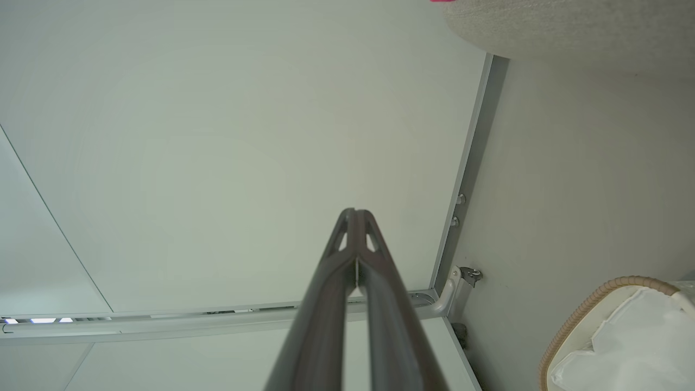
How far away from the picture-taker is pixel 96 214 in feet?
2.35

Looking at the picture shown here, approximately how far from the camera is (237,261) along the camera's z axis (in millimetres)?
857

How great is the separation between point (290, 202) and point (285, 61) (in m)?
0.37

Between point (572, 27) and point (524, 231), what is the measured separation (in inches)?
22.14

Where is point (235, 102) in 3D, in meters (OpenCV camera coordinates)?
(-0.260, -0.216, 0.624)

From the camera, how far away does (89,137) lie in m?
0.62

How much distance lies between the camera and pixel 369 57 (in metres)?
0.61

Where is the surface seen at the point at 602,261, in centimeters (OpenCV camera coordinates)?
(45.0, 11.8, 45.2)

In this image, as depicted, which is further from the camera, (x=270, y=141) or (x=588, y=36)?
(x=270, y=141)

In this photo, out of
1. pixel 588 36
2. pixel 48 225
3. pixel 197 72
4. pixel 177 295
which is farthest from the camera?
pixel 177 295

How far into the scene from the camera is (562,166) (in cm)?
52.7

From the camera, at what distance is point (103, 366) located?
71.1cm

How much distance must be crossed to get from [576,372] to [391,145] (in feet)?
1.86

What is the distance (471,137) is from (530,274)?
0.37m

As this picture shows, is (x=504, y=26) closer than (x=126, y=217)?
Yes

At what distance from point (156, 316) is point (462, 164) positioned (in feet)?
3.68

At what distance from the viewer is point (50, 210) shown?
69.1 centimetres

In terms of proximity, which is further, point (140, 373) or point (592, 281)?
point (140, 373)

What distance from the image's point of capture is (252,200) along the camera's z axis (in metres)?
0.75

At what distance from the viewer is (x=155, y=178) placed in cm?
68.7

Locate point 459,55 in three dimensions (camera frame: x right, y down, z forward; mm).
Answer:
(266, -326, 623)

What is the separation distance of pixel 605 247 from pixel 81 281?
132.4cm

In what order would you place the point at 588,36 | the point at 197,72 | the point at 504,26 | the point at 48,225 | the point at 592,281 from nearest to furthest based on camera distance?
the point at 588,36 < the point at 504,26 < the point at 592,281 < the point at 197,72 < the point at 48,225
